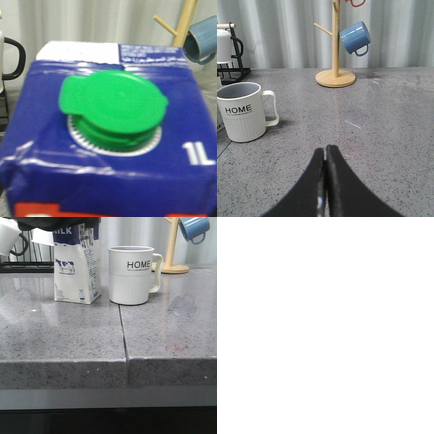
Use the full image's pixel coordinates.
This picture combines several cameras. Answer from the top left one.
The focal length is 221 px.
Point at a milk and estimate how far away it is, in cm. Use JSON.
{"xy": [112, 153], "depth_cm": 6.5}
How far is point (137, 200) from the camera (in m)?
0.064
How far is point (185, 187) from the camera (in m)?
0.063
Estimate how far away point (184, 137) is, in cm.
7.1
